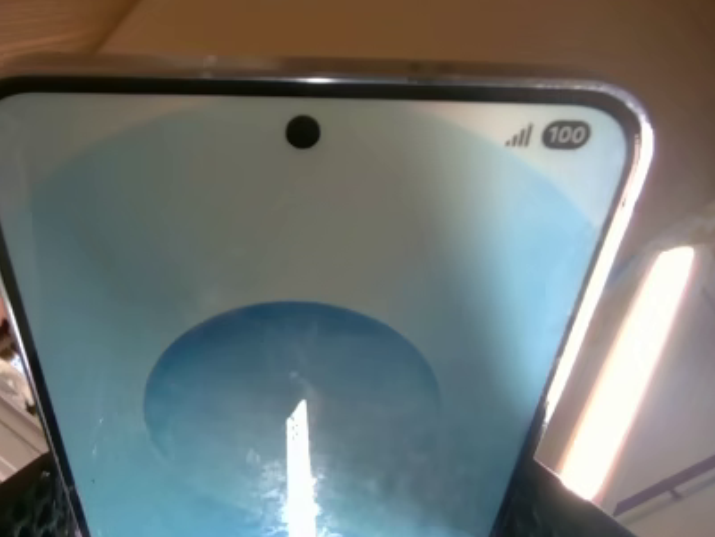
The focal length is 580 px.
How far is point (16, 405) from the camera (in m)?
0.455
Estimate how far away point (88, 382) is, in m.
0.074
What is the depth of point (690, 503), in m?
1.932
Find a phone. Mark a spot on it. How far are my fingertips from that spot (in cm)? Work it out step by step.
Where the fingertips would meet: at (284, 482), depth ≈ 9.5 cm
Phone: at (307, 247), depth ≈ 6.5 cm
Ahead = object depth - fingertip depth = 6.5 - 9.5 = -3.0 cm
Right of the fingertips ≈ 0.3 cm
Down from the fingertips ≈ -3.7 cm
Total distance = sqrt(ahead^2 + right^2 + down^2) = sqrt((-3.0)^2 + 0.3^2 + (-3.7)^2) = 4.8 cm
